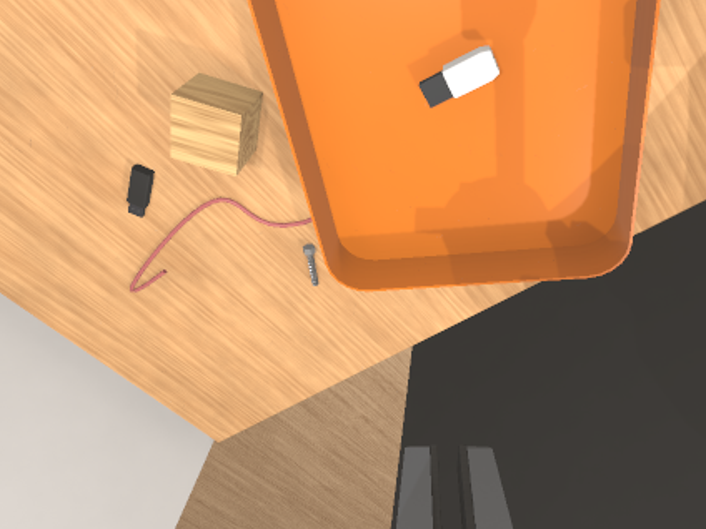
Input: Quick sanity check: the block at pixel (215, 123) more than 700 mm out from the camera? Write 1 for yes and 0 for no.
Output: 0
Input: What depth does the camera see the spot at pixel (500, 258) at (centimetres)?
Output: The spot at pixel (500, 258) sits about 42.4 cm away.
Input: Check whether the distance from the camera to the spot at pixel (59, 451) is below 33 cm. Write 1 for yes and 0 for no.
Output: 0
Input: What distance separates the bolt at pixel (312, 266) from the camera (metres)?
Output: I'd estimate 0.470 m.
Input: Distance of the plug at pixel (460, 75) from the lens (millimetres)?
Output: 342 mm from the camera.
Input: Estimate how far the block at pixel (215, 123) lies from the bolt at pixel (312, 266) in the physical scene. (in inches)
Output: Straight line: 5.9 in.
